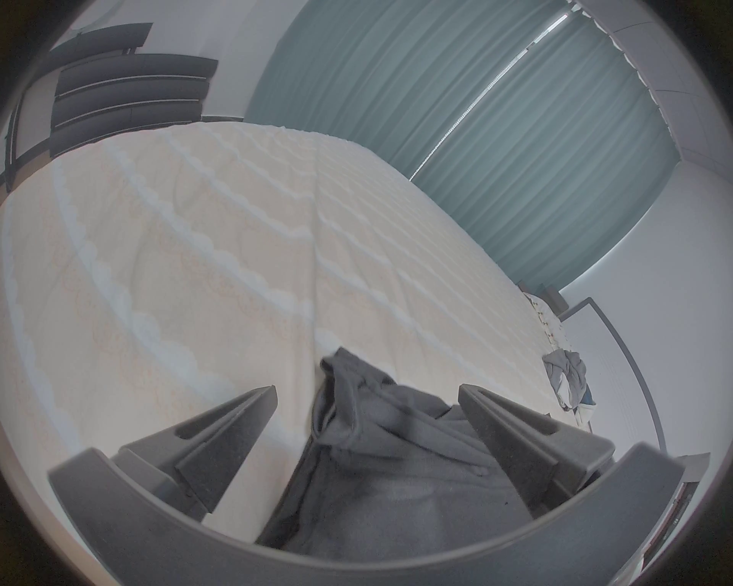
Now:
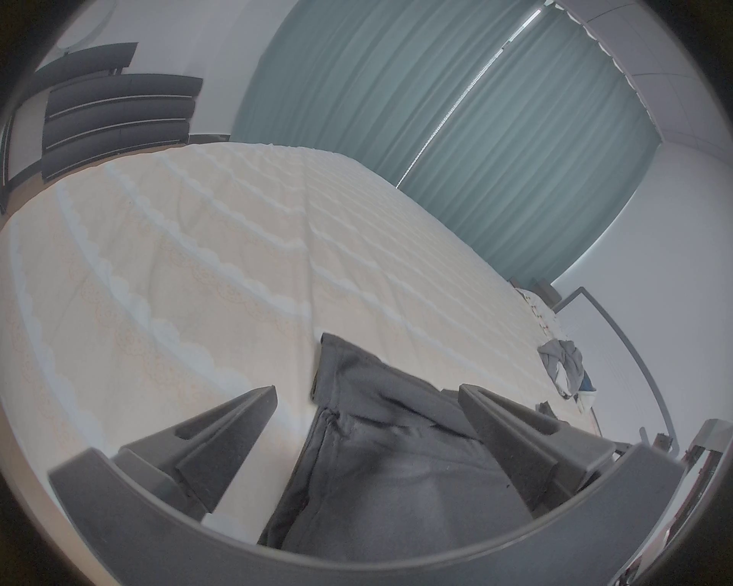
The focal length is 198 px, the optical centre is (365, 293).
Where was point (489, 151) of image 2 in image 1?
[507, 151]
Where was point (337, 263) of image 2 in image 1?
[345, 255]
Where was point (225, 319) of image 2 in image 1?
[214, 315]
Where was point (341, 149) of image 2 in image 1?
[356, 138]
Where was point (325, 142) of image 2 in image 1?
[339, 131]
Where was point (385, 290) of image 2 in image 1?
[395, 288]
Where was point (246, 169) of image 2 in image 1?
[253, 151]
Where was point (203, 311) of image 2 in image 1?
[190, 304]
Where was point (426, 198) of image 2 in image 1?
[439, 194]
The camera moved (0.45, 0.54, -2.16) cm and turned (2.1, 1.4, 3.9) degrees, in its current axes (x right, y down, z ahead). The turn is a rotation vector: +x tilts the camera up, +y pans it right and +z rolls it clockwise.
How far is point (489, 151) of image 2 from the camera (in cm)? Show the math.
In image 1: (507, 151)
Lens distortion: too large to triangulate
Depth ≈ 111.3 cm
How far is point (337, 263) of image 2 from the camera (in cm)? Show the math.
In image 1: (345, 255)
Lens distortion: small
Corrected for the turn = (345, 255) rotated by (-2.1, -1.4, -3.9) degrees = (338, 264)
Shift in x = 338 - 337 = 1 px, too small to triangulate
Depth ≈ 24.8 cm
